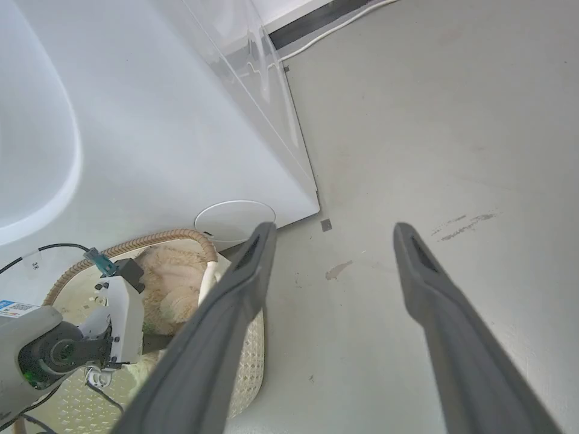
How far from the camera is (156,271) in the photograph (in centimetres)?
42.3

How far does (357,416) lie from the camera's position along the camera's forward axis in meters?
0.356

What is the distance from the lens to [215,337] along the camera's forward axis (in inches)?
2.68

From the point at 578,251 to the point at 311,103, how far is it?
52.7 centimetres

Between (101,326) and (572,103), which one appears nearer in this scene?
(101,326)

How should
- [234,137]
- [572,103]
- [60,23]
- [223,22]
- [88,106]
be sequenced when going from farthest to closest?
[572,103]
[223,22]
[234,137]
[88,106]
[60,23]

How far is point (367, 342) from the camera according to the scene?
0.386 meters

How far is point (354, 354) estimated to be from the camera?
1.269 ft

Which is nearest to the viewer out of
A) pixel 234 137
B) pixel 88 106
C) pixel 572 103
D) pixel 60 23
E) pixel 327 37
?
pixel 60 23

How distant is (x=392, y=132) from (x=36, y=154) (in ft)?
1.598

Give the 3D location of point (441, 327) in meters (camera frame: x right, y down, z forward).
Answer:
(0.037, 0.027, 0.068)

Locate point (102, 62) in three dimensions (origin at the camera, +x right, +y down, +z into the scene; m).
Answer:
(-0.138, -0.115, 0.230)

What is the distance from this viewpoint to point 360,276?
0.427 meters

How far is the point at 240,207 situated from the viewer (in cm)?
41.5

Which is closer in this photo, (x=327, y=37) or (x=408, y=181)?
(x=408, y=181)

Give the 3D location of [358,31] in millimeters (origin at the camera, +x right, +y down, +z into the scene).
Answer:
(160, -435, 665)

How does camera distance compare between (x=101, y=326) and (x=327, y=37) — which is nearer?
(x=101, y=326)

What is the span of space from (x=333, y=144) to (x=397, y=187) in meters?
0.159

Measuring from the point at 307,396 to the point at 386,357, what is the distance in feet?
0.390

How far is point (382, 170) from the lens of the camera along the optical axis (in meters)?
0.487

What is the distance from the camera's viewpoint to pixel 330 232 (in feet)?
1.569

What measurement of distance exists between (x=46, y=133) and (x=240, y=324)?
32.3 centimetres

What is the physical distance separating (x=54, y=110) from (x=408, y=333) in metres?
0.444
